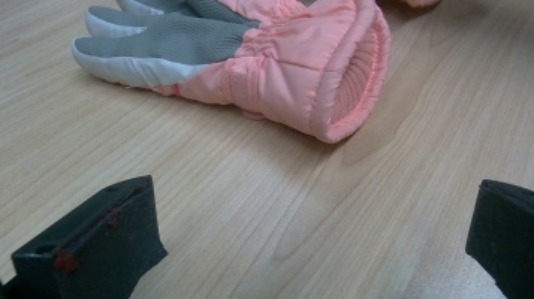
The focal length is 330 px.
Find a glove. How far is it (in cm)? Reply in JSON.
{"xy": [278, 57], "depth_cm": 15.1}
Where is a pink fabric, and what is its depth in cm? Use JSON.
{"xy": [302, 76], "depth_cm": 14.3}
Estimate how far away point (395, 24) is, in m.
0.244
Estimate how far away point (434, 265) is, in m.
0.125
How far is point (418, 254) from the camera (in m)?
0.128
